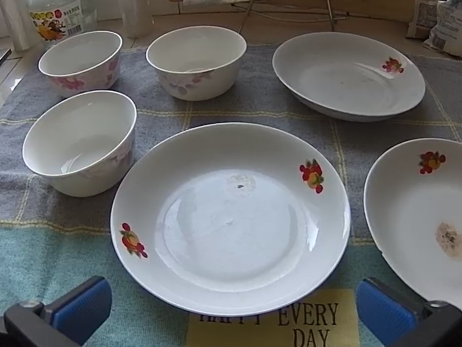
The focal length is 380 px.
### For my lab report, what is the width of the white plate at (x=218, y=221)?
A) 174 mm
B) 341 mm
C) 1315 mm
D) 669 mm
A

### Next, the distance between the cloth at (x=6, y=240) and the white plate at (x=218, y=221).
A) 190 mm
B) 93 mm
A

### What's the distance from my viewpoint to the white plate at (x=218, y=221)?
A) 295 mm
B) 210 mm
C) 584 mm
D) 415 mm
A

